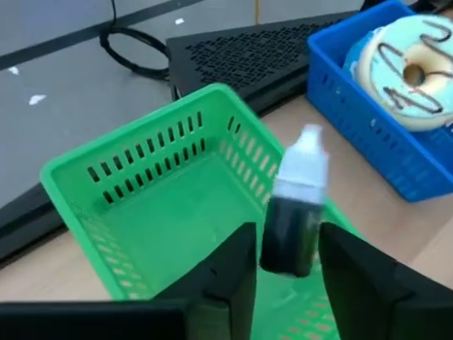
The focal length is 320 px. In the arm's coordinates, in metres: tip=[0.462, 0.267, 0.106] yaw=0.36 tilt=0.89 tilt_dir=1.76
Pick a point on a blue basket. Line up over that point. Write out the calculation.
Blue basket: at (430, 154)
Spot straight below the gripper: (286, 233)
Error right in the picture ≈ 0.108 m
Error up in the picture ≈ 0.071 m
Picture right, in the arm's axes = (cos(yaw), sin(yaw)) = (cos(0.36), sin(0.36)) = (0.936, 0.352)
Picture up, in the arm's axes = (-sin(yaw), cos(yaw)) = (-0.352, 0.936)
Move = error right × picture right + error up × picture up = 0.108 × (0.936, 0.352) + 0.071 × (-0.352, 0.936) = (0.076, 0.104) m
Goal = tip + move = (0.462, 0.267) + (0.076, 0.104) = (0.538, 0.371) m
Distance to move = √(0.076² + 0.104²) = 0.129 m
Already lined up (within 0.02 m)? 0.129 ≥ 0.02, so no
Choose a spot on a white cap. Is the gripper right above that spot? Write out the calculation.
White cap: at (301, 169)
Spot straight below the gripper: (286, 233)
Error right in the picture ≈ 0.001 m
Error up in the picture ≈ 0.015 m
Picture right, in the arm's axes = (cos(yaw), sin(yaw)) = (cos(0.36), sin(0.36)) = (0.936, 0.352)
Picture up, in the arm's axes = (-sin(yaw), cos(yaw)) = (-0.352, 0.936)
Move = error right × picture right + error up × picture up = 0.001 × (0.936, 0.352) + 0.015 × (-0.352, 0.936) = (-0.004, 0.014) m
Goal = tip + move = (0.462, 0.267) + (-0.004, 0.014) = (0.458, 0.281) m
Distance to move = √((-0.004)² + 0.014²) = 0.015 m
Lined up (within 0.02 m)? 0.015 < 0.02, so yes
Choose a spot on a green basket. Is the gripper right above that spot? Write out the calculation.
Green basket: at (154, 210)
Spot straight below the gripper: (286, 233)
Error right in the picture ≈ -0.059 m
Error up in the picture ≈ 0.046 m
Picture right, in the arm's axes = (cos(yaw), sin(yaw)) = (cos(0.36), sin(0.36)) = (0.936, 0.352)
Picture up, in the arm's axes = (-sin(yaw), cos(yaw)) = (-0.352, 0.936)
Move = error right × picture right + error up × picture up = -0.059 × (0.936, 0.352) + 0.046 × (-0.352, 0.936) = (-0.071, 0.022) m
Goal = tip + move = (0.462, 0.267) + (-0.071, 0.022) = (0.391, 0.289) m
Distance to move = √((-0.071)² + 0.022²) = 0.074 m
Lined up (within 0.02 m)? 0.074 ≥ 0.02, so no
